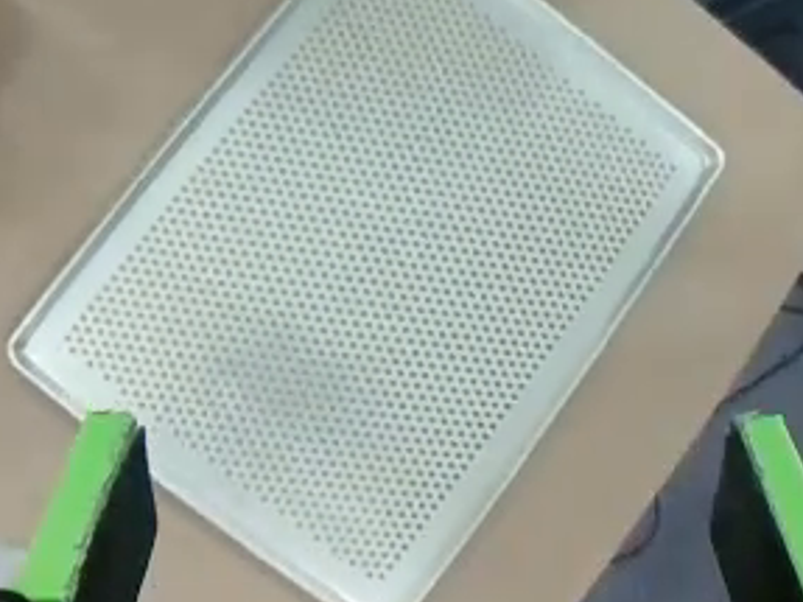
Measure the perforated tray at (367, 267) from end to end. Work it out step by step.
True size ≈ 40.9 cm
Edge pixels: (189, 502), (570, 25)
Size in pixels = √((570 - 189)² + (502 - 25)²) = 610 px
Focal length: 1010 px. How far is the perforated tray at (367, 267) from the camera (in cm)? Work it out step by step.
Distance from the camera = focal length · true size / size in pixels = 1010 · 40.9 / 610 = 67.7 cm
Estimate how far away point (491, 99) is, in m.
0.68
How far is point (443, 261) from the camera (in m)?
0.66
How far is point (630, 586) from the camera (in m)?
1.56
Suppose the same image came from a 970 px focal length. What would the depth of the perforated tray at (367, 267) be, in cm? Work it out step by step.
Distance from the camera = focal length · true size / size in pixels = 970 · 40.9 / 610 = 65.0 cm
